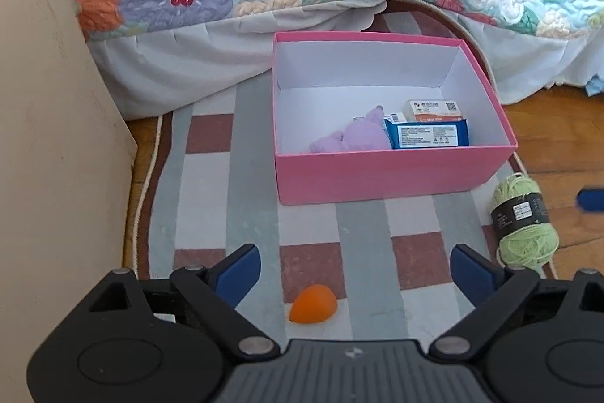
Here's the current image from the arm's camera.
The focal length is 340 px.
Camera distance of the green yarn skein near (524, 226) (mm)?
That's 364 mm.

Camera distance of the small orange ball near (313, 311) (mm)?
That's 317 mm.

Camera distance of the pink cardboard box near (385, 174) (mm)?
That's 374 mm.

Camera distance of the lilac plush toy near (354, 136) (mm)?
That's 418 mm.

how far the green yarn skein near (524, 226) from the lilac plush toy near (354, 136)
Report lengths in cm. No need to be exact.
roughly 24 cm

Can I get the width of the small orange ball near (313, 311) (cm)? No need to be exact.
Looks like 5 cm.

